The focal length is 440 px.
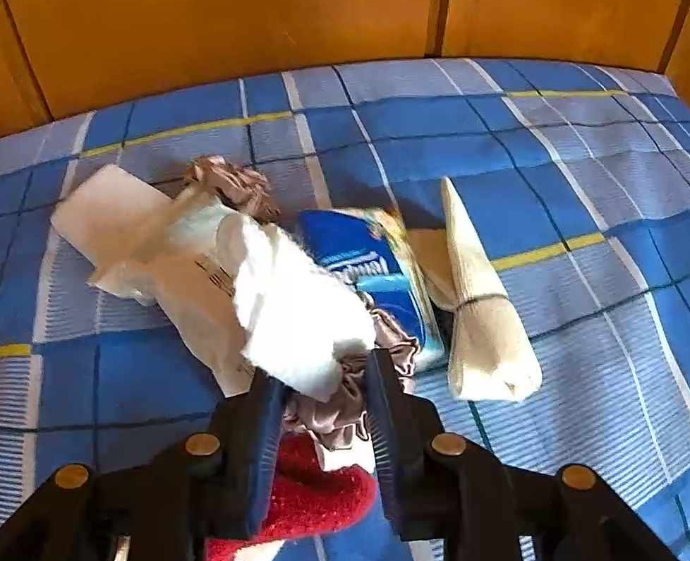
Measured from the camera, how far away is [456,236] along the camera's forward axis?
7.78 inches

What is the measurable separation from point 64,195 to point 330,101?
21.0 cm

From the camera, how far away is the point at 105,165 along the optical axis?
0.885ft

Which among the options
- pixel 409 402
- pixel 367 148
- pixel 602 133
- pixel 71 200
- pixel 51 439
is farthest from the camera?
pixel 602 133

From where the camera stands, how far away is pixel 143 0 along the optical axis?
0.267 m

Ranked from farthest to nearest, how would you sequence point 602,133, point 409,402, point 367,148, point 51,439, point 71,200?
point 602,133 > point 367,148 > point 71,200 > point 51,439 > point 409,402

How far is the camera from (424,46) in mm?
375

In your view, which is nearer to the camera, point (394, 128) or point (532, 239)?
point (532, 239)

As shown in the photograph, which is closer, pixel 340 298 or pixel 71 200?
pixel 340 298

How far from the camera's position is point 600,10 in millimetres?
364

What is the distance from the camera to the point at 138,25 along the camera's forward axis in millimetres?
284

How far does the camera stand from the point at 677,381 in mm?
192

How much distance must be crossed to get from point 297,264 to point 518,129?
0.281m

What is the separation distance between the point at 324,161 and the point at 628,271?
0.210 meters

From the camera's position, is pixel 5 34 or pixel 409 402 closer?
pixel 409 402

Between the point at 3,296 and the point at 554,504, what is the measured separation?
0.287m

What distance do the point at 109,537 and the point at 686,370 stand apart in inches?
11.01

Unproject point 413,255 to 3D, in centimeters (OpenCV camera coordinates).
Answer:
(3.4, -1.2, 21.0)

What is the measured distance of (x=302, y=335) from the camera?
100 millimetres

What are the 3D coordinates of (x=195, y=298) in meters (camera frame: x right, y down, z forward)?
(-0.063, 0.008, 0.177)

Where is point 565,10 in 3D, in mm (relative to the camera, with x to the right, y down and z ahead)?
(246, -286, 360)

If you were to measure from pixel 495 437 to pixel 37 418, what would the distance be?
22.3cm

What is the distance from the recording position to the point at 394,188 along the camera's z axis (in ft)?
0.864
